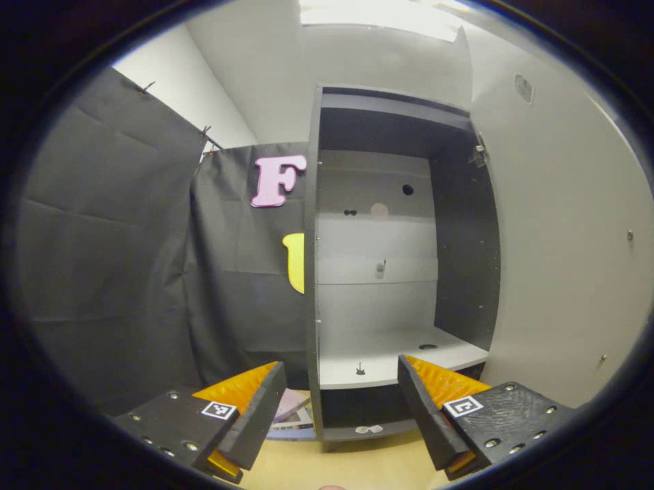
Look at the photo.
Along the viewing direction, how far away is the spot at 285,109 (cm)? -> Around 196.4 centimeters
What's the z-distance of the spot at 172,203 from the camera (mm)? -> Around 845 millimeters
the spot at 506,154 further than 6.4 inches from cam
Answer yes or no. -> Yes
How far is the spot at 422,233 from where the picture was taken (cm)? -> Around 62.4 centimeters
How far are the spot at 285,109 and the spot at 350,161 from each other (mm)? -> Around 2017 millimeters
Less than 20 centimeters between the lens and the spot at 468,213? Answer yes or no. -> No
